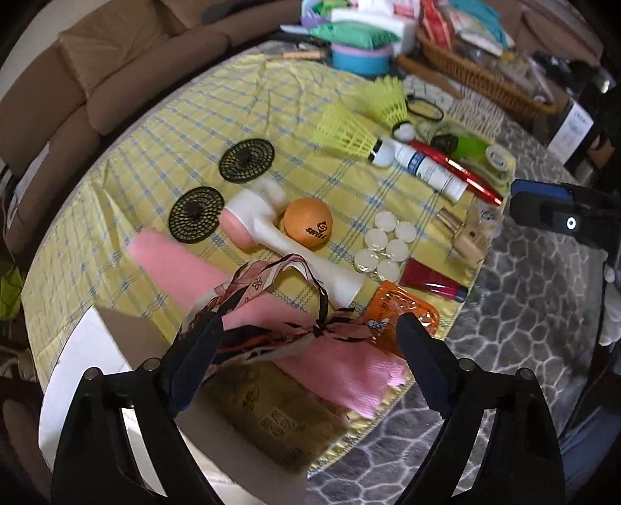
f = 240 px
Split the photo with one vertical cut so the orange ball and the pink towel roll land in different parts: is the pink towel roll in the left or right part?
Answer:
Left
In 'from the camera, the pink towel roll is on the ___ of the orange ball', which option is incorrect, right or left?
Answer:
Right
